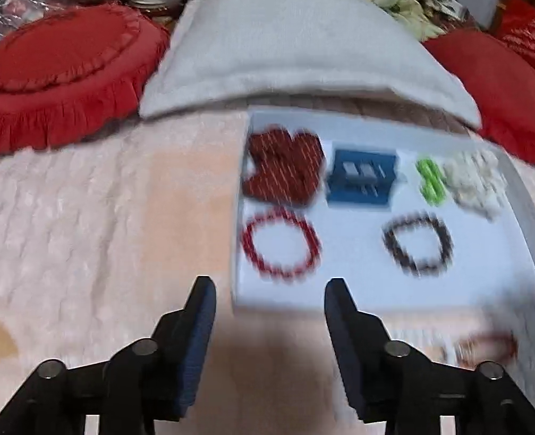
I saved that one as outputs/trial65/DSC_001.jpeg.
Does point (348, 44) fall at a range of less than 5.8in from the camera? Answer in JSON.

{"answer": false}

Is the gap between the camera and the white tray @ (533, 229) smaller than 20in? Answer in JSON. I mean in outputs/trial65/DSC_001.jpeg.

{"answer": true}

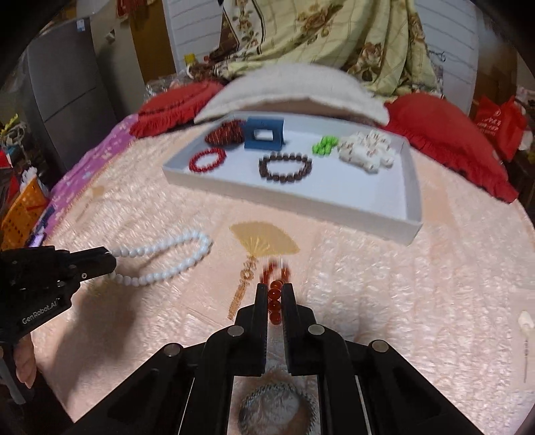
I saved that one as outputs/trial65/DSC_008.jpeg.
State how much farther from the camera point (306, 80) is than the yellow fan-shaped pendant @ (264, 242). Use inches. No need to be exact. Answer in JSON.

{"answer_in": 5}

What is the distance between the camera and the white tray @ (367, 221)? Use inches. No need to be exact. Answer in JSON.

{"answer_in": 7}

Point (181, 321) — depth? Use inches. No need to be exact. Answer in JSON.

{"answer_in": 6}

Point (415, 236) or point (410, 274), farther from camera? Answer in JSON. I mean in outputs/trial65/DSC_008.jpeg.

{"answer": "point (415, 236)"}

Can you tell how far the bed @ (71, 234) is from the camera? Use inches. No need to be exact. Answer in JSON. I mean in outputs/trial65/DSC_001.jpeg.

{"answer_in": 10}

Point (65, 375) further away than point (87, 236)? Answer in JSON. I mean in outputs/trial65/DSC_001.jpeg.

{"answer": false}

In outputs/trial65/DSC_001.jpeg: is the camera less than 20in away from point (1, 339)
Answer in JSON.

{"answer": true}

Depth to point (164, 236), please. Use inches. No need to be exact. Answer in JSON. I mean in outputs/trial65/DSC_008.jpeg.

{"answer_in": 9}

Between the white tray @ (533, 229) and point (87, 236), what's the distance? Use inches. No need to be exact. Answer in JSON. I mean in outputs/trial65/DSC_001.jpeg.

{"answer_in": 19}

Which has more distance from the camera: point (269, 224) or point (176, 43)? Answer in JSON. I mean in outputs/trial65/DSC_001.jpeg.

{"answer": "point (176, 43)"}

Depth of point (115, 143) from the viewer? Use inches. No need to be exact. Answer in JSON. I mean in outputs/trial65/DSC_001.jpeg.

{"answer_in": 13}

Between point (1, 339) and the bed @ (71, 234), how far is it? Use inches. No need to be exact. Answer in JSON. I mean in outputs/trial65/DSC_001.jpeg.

{"answer_in": 5}

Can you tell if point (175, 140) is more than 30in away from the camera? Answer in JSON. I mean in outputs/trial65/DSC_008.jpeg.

{"answer": false}

